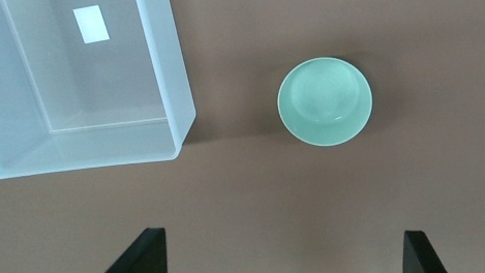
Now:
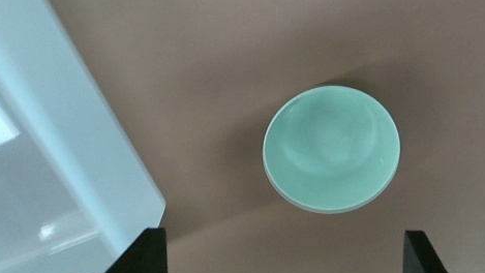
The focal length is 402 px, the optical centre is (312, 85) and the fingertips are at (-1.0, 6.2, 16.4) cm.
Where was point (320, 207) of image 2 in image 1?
[306, 140]
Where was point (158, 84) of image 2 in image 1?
[217, 27]
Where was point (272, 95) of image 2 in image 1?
[293, 55]
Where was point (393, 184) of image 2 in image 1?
[359, 140]
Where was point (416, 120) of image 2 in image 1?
[387, 99]
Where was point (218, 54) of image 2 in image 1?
[264, 18]
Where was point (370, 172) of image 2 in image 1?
[346, 126]
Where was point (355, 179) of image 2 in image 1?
[334, 128]
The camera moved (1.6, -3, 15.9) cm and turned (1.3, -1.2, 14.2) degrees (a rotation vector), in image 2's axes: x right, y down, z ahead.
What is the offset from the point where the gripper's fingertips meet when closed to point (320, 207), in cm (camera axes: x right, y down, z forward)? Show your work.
Same point in image 1: (306, 140)
Lens distortion: small
Corrected for the turn = (306, 140) rotated by (-1.3, 1.2, -14.2) degrees = (329, 148)
Shift in y = 148 - 207 = -59 px
Pixels from centre = 148 - 85 = 63 px
Depth = (focal length * move down - pixels from centre * move ahead) / shift = (402 * (-3) - 63 * 15.9) / (-59) = (-1206 - 1001.7) / (-59) = -2207.7 / (-59) = 37.4 cm
Right of the camera = (x - centre x) * depth / focal length = (320 - 312) * 37.4 / 402 = 0.7 cm
Down from the camera = (y - centre y) * depth / focal length = (207 - 85) * 37.4 / 402 = 11.4 cm
Offset = (right, down, depth) - fingertips = (0.7, 11.4, 37.4) - (-1.0, 6.2, 16.4) = (1.7, 5.2, 21.0) cm
Would closing now pinch that exact spot? no
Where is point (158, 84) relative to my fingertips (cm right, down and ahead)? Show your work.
Same point in image 1: (217, 27)
Lens distortion: small
Corrected for the turn = (217, 27) rotated by (-1.3, 1.2, -14.2) degrees = (216, 60)
Shift in x = 216 - 158 = 58 px
Pixels from centre = 216 - 312 = -96 px
Depth = (focal length * move right - pixels from centre * move ahead) / shift = (402 * 1.6 - (-96) * 15.9) / 58 = (643.2 - (-1526.4)) / 58 = 2169.6 / 58 = 37.4 cm
Right of the camera = (x - centre x) * depth / focal length = (158 - 312) * 37.4 / 402 = -14.3 cm
Down from the camera = (y - centre y) * depth / focal length = (84 - 85) * 37.4 / 402 = -0.1 cm
Offset = (right, down, depth) - fingertips = (-14.3, -0.1, 37.4) - (-1.0, 6.2, 16.4) = (-13.3, -6.3, 21.0) cm
Would closing now pinch that exact spot? no
